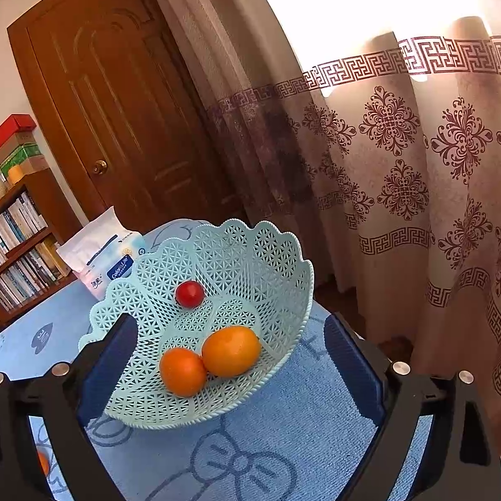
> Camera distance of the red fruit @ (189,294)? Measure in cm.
25.3 centimetres
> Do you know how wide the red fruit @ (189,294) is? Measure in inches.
1.3 inches
